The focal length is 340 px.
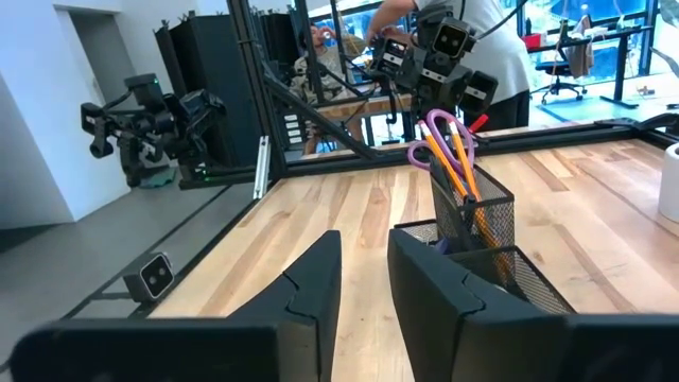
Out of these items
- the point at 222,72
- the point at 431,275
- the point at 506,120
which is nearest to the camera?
the point at 431,275

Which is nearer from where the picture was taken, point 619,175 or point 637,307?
point 637,307

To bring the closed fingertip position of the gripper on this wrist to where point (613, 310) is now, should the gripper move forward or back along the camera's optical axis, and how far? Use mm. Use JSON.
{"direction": "forward", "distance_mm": 187}

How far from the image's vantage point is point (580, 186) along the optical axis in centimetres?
50.8

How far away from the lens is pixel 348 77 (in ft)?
7.85

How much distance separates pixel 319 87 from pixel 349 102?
1.538 feet

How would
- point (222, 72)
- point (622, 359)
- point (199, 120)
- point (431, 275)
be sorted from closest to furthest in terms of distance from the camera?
point (622, 359)
point (431, 275)
point (199, 120)
point (222, 72)

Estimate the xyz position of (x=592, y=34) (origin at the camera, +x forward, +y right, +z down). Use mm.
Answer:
(3907, 2910, -1787)

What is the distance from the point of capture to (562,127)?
718 mm

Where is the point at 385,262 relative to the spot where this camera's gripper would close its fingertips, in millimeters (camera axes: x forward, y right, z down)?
(319, 48, 71)

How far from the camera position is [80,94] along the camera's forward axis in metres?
3.86

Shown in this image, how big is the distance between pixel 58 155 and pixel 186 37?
1.86 m

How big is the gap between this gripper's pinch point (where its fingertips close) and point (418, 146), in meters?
0.32

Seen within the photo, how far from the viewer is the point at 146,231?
3.11 metres

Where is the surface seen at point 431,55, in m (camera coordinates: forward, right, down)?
(0.516, 0.139, -0.202)

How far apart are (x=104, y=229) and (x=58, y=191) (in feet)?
2.55

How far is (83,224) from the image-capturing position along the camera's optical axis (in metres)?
3.67

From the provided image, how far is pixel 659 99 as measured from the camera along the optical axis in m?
3.56

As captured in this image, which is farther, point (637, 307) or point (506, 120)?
point (506, 120)

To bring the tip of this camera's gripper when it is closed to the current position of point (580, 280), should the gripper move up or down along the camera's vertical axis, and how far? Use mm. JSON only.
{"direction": "down", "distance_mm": 70}

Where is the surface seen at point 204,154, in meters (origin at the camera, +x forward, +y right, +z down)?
(0.904, -0.354, -0.095)

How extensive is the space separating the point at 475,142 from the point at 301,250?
0.44 meters

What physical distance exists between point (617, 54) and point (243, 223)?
4.95 m

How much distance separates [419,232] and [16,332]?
8.912ft

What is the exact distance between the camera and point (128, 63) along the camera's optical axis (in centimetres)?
477.3

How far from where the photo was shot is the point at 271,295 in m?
0.07

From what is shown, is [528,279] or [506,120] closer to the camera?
[528,279]
